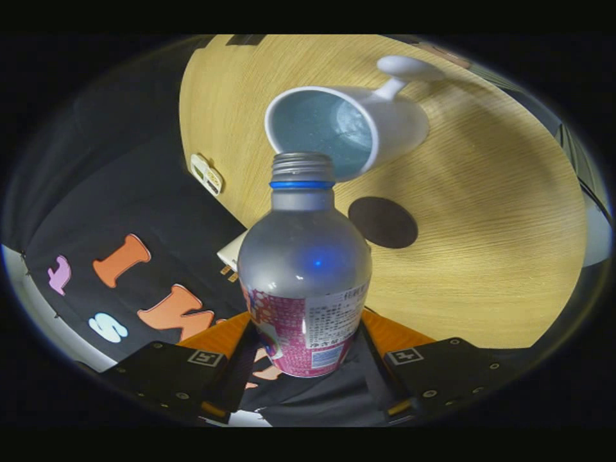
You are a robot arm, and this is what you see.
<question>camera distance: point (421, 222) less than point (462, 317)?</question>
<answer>yes</answer>
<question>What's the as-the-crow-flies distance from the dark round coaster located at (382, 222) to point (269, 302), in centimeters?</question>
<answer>~27.5 cm</answer>
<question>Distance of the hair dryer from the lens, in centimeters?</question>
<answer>not found</answer>
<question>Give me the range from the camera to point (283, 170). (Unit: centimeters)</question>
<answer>~7.8 cm</answer>
